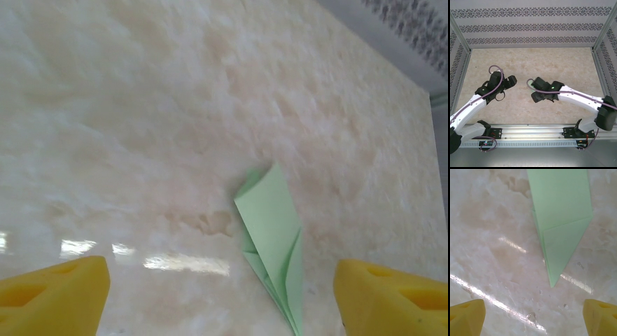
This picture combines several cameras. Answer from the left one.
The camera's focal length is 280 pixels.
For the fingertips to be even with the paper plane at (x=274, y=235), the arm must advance 7.5 in.
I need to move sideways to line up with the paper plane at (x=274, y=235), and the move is 2.5 in right.
